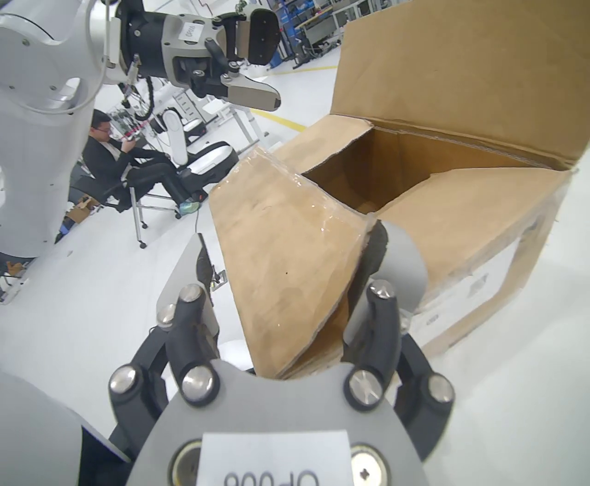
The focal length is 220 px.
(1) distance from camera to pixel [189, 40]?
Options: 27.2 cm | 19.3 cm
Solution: 19.3 cm
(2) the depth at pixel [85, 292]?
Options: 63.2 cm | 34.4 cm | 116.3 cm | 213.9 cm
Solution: 213.9 cm
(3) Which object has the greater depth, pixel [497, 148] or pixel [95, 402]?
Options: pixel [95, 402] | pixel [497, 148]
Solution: pixel [95, 402]
